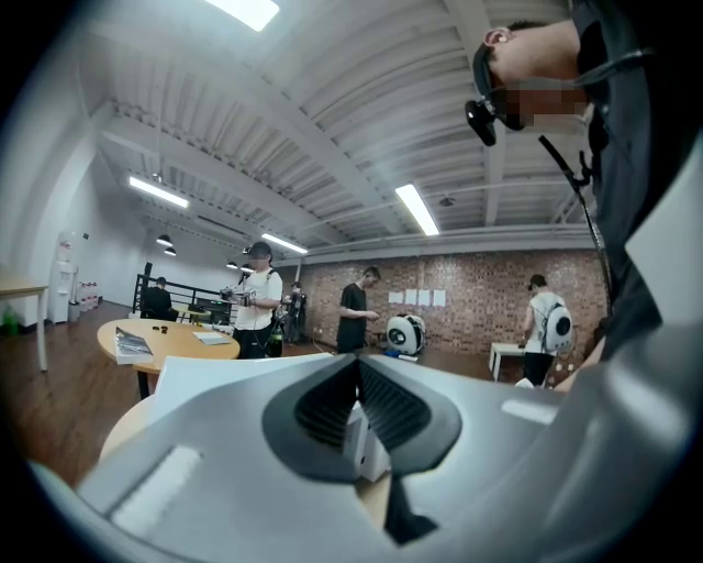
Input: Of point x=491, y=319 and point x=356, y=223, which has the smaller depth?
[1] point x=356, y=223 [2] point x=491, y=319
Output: [2]
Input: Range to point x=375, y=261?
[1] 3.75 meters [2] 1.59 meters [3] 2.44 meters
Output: [1]
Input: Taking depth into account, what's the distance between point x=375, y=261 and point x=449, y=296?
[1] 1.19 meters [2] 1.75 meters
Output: [2]
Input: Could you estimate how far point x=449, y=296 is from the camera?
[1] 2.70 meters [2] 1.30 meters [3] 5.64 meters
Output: [1]
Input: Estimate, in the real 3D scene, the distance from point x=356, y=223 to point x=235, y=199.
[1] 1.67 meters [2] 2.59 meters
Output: [2]
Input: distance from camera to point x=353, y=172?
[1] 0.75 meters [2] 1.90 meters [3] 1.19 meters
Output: [2]
